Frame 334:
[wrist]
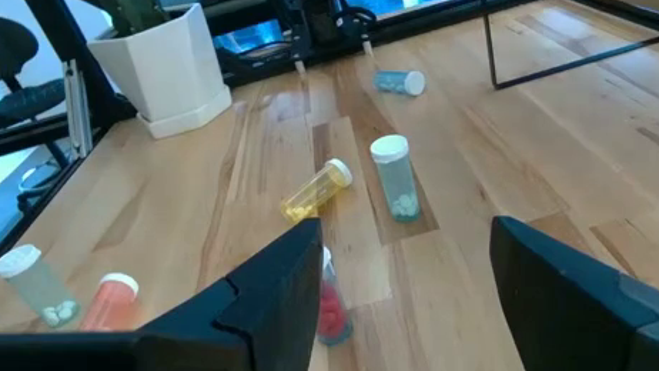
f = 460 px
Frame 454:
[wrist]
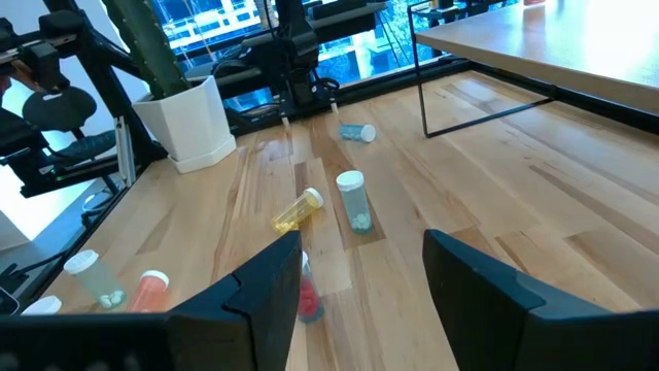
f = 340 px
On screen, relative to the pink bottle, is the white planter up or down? up
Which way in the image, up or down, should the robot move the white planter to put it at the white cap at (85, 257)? down
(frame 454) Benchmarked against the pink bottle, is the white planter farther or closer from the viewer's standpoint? farther
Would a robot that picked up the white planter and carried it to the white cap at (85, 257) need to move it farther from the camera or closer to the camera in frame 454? closer
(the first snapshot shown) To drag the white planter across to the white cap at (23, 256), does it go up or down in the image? down
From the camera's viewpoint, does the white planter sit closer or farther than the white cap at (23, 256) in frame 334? farther
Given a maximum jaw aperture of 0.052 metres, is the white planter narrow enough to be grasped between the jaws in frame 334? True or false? False.
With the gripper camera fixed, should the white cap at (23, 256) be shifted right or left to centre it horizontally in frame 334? right
